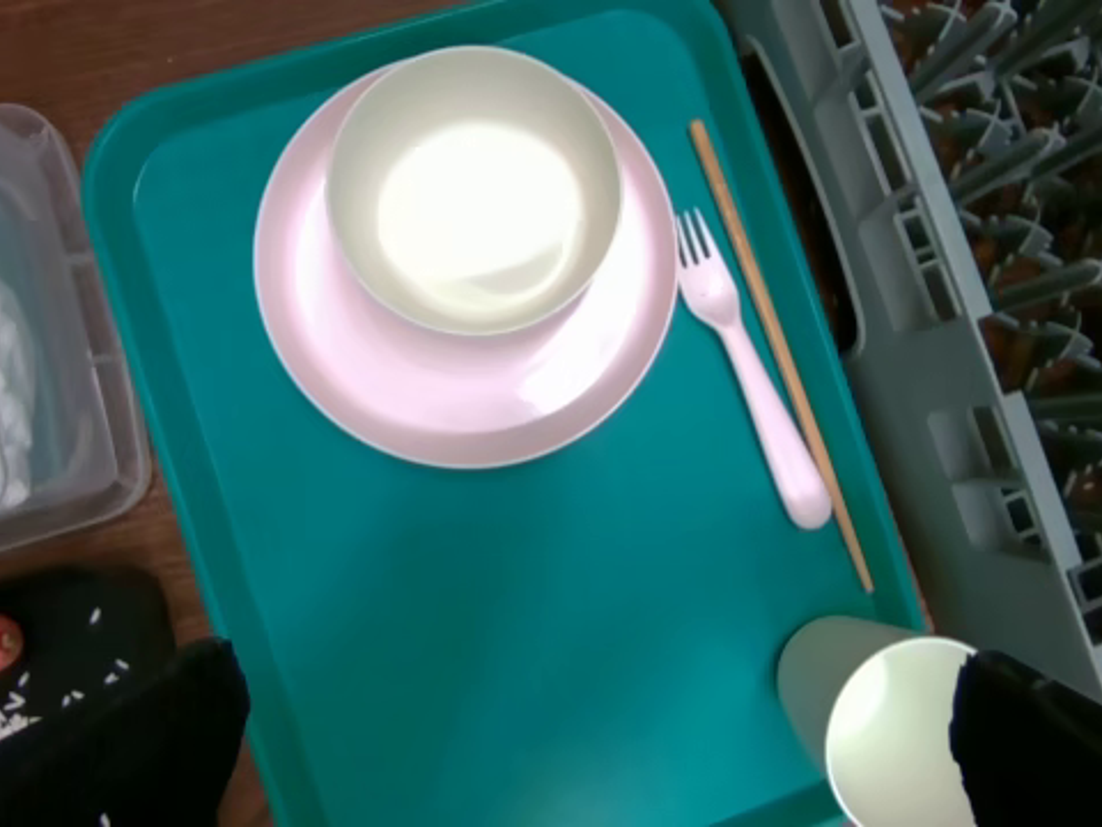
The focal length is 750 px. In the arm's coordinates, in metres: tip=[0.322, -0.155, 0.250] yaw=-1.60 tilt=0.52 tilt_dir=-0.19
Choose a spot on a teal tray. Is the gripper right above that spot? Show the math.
Teal tray: at (510, 628)
Spot straight below the gripper: (546, 521)
Offset right in the picture ~ -0.016 m
Offset up in the picture ~ -0.048 m
Picture right, in the arm's axes = (cos(yaw), sin(yaw)) = (cos(-1.60), sin(-1.60)) = (-0.029, -1.000)
Picture up, in the arm's axes = (-sin(yaw), cos(yaw)) = (1.000, -0.029)
Move = offset right * picture right + offset up * picture up = -0.016 * (-0.029, -1.000) + (-0.048) * (1.000, -0.029) = (-0.048, 0.017) m
Goal = tip + move = (0.322, -0.155) + (-0.048, 0.017) = (0.274, -0.138) m
Distance to move = sqrt((-0.048)**2 + 0.017**2) = 0.051 m
Lined up (within 0.02 m)? 0.051 >= 0.02, so no
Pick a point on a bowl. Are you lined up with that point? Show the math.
Bowl: at (474, 164)
Spot straight below the gripper: (546, 521)
Offset right in the picture ~ -0.036 m
Offset up in the picture ~ 0.164 m
Picture right, in the arm's axes = (cos(yaw), sin(yaw)) = (cos(-1.60), sin(-1.60)) = (-0.029, -1.000)
Picture up, in the arm's axes = (-sin(yaw), cos(yaw)) = (1.000, -0.029)
Move = offset right * picture right + offset up * picture up = -0.036 * (-0.029, -1.000) + 0.164 * (1.000, -0.029) = (0.165, 0.031) m
Goal = tip + move = (0.322, -0.155) + (0.165, 0.031) = (0.487, -0.124) m
Distance to move = sqrt(0.165**2 + 0.031**2) = 0.168 m
Lined up (within 0.02 m)? 0.168 >= 0.02, so no
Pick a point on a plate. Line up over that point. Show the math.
Plate: at (453, 400)
Spot straight below the gripper: (546, 521)
Offset right in the picture ~ -0.044 m
Offset up in the picture ~ 0.055 m
Picture right, in the arm's axes = (cos(yaw), sin(yaw)) = (cos(-1.60), sin(-1.60)) = (-0.029, -1.000)
Picture up, in the arm's axes = (-sin(yaw), cos(yaw)) = (1.000, -0.029)
Move = offset right * picture right + offset up * picture up = -0.044 * (-0.029, -1.000) + 0.055 * (1.000, -0.029) = (0.056, 0.042) m
Goal = tip + move = (0.322, -0.155) + (0.056, 0.042) = (0.378, -0.113) m
Distance to move = sqrt(0.056**2 + 0.042**2) = 0.070 m
Already lined up (within 0.02 m)? 0.070 >= 0.02, so no
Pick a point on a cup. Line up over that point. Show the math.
Cup: at (866, 674)
Spot straight below the gripper: (546, 521)
Offset right in the picture ~ 0.115 m
Offset up in the picture ~ -0.049 m
Picture right, in the arm's axes = (cos(yaw), sin(yaw)) = (cos(-1.60), sin(-1.60)) = (-0.029, -1.000)
Picture up, in the arm's axes = (-sin(yaw), cos(yaw)) = (1.000, -0.029)
Move = offset right * picture right + offset up * picture up = 0.115 * (-0.029, -1.000) + (-0.049) * (1.000, -0.029) = (-0.052, -0.114) m
Goal = tip + move = (0.322, -0.155) + (-0.052, -0.114) = (0.270, -0.269) m
Distance to move = sqrt((-0.052)**2 + (-0.114)**2) = 0.125 m
Already lined up (within 0.02 m)? 0.125 >= 0.02, so no
